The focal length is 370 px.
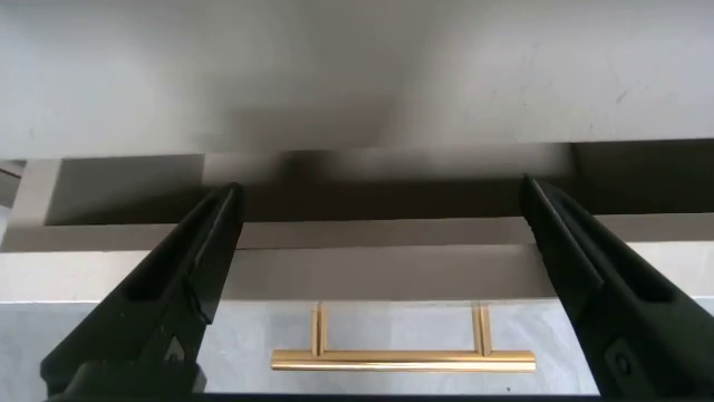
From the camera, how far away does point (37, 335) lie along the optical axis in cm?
66.8

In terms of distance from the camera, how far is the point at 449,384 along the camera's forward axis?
0.597m

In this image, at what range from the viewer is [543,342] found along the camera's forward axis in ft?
2.002

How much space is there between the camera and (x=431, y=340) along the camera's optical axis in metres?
0.621

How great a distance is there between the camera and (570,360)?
60.2 cm

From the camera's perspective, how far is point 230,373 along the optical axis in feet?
2.034

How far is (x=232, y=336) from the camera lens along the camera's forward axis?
638 millimetres

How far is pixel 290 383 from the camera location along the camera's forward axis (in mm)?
607

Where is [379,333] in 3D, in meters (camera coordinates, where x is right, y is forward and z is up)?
(0.042, 0.628, -0.230)

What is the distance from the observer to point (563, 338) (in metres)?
0.611
